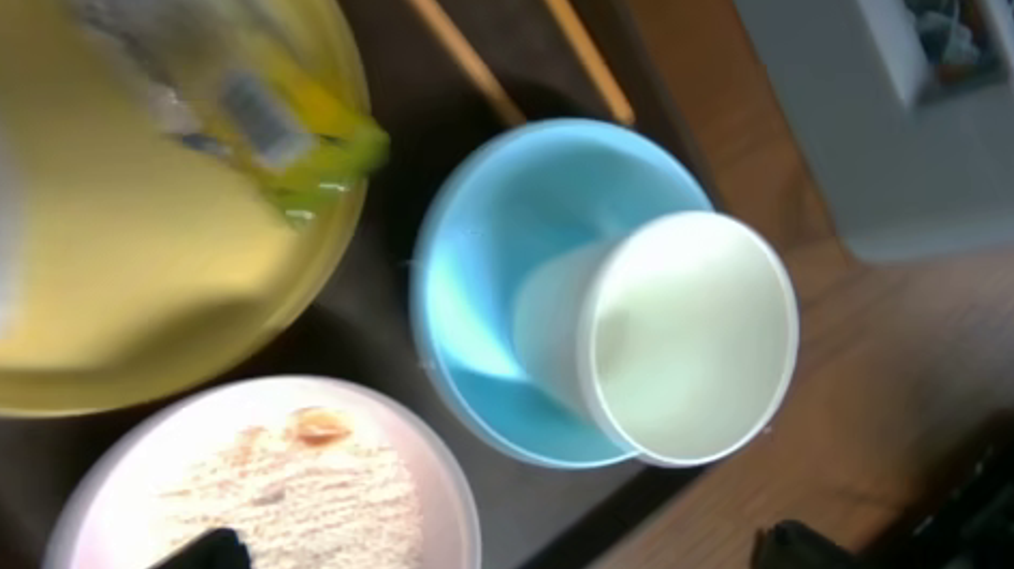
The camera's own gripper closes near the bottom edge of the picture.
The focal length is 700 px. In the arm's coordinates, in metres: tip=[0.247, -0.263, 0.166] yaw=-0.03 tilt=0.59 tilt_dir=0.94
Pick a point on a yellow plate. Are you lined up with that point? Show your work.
Yellow plate: pixel (170, 273)
Where the gripper would land: (335, 423)
Gap right in the image ≈ -0.054 m
Gap up in the image ≈ 0.050 m
Image right, in the arm's axes = (cos(yaw), sin(yaw)) = (cos(-0.03), sin(-0.03)) = (1.000, -0.030)
Image up, in the arm's axes = (-sin(yaw), cos(yaw)) = (0.030, 1.000)
Move = gap right · image right + gap up · image up = -0.054 · (1.000, -0.030) + 0.050 · (0.030, 1.000) = (-0.052, 0.052) m
Goal = tip + move = (0.247, -0.263) + (-0.052, 0.052) = (0.195, -0.211) m
Distance to move = √((-0.052)² + 0.052²) = 0.074 m
Lined up (within 0.02 m)? 0.074 ≥ 0.02, so no
